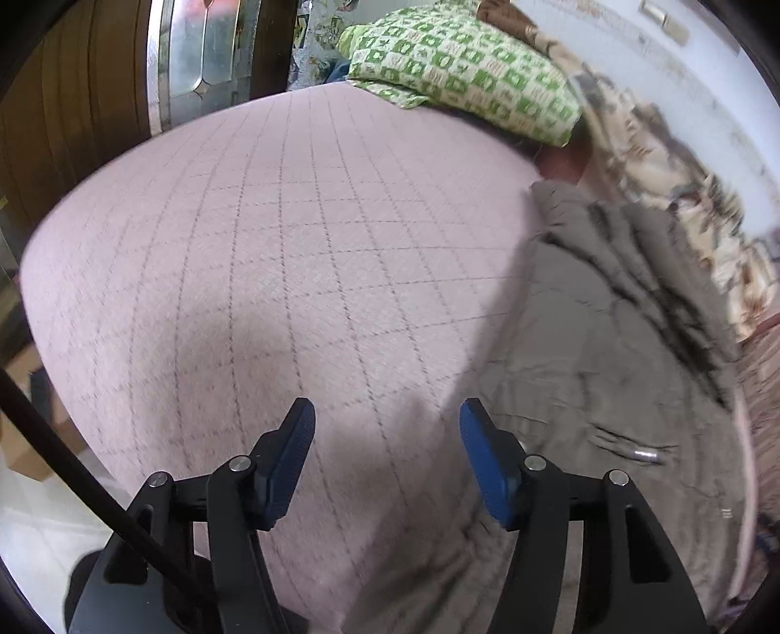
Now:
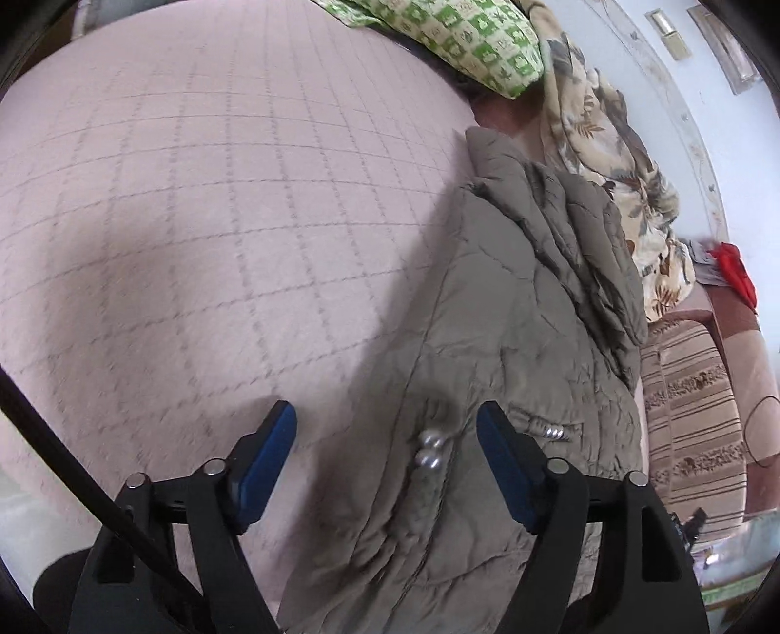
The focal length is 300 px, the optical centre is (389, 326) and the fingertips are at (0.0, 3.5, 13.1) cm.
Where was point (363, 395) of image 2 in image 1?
[454, 417]
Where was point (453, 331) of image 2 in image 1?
[530, 357]
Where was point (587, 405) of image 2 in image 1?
[681, 429]
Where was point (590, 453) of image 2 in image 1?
[687, 477]
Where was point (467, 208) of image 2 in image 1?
[538, 255]
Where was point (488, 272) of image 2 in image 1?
[562, 306]
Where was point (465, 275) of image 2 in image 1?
[539, 310]
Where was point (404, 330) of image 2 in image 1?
[488, 362]
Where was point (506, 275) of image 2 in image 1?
[581, 308]
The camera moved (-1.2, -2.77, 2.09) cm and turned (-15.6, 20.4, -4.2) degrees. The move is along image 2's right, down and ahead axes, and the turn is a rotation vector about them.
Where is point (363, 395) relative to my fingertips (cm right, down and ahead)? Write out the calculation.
Match in image 1: (454, 417)
Lens distortion: small
Without the rotation = (454, 417) rotated by (15.6, -20.4, 4.2) degrees = (341, 332)
Disparity in y = 332 - 395 = -63 px
Pixels from centre = 332 - 326 = 6 px
Depth = (focal length * move down - pixels from centre * move ahead) / disparity = (300 * (-2.77) - 6 * 2.09) / (-63) = (-831 - 12.54) / (-63) = -843.54 / (-63) = 13.4 cm
Right of the camera = (x - centre x) * depth / focal length = (363 - 389) * 13.4 / 300 = -1.2 cm
Down from the camera = (y - centre y) * depth / focal length = (395 - 326) * 13.4 / 300 = 3.1 cm
From the fingertips = (right, down, depth) - fingertips = (-1.2, 3.1, 13.4) - (0.0, 3.5, 13.1) = (-1.2, -0.4, 0.3) cm
Would closing now pinch that exact spot? yes
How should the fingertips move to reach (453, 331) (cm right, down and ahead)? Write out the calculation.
Match in image 1: (530, 357)
Lens distortion: small
Without the rotation = (530, 357) rotated by (15.6, -20.4, 4.2) degrees = (415, 281)
Disparity in y = 281 - 331 = -50 px
Pixels from centre = 281 - 326 = -45 px
Depth = (focal length * move down - pixels from centre * move ahead) / disparity = (300 * (-2.77) - (-45) * 2.09) / (-50) = (-831 - (-94.05)) / (-50) = -736.95 / (-50) = 14.7 cm
Right of the camera = (x - centre x) * depth / focal length = (453 - 389) * 14.7 / 300 = 3.1 cm
Down from the camera = (y - centre y) * depth / focal length = (331 - 326) * 14.7 / 300 = 0.2 cm
From the fingertips = (right, down, depth) - fingertips = (3.1, 0.2, 14.7) - (0.0, 3.5, 13.1) = (3.1, -3.3, 1.6) cm
Would closing now pinch that exact spot? no
